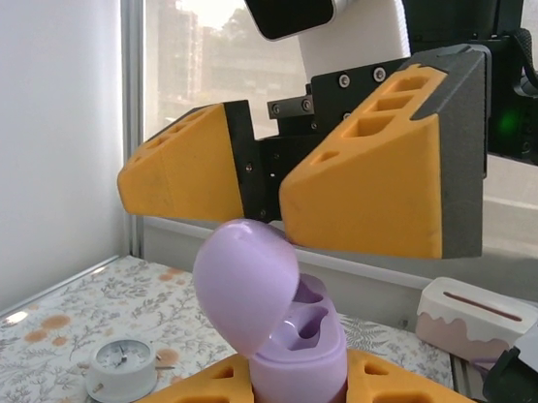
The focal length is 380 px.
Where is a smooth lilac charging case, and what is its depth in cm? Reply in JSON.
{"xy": [273, 312], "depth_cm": 7.1}
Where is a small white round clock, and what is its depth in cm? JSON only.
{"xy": [120, 377], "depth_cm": 46.6}
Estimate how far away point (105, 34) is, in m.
0.745
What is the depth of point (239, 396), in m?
0.070
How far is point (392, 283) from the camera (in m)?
0.825
